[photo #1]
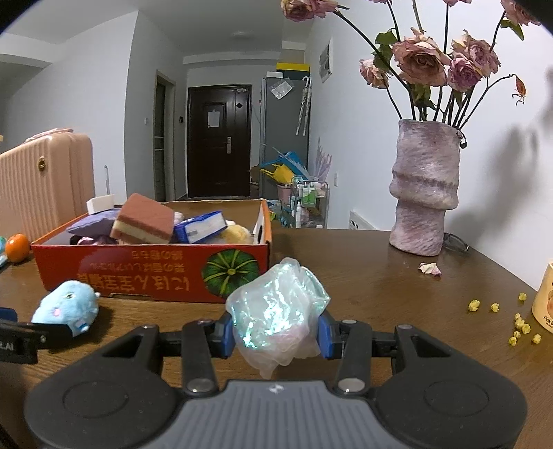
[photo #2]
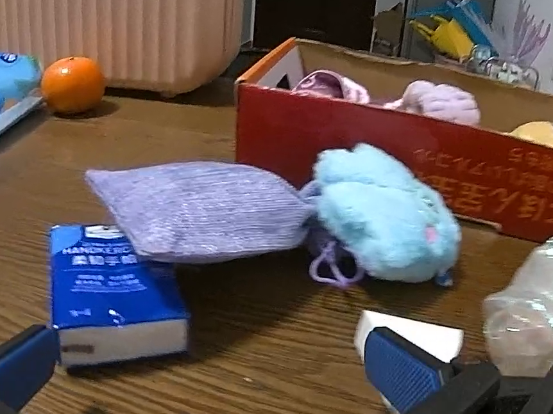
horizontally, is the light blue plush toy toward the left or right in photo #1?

Left

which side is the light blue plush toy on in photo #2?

Right

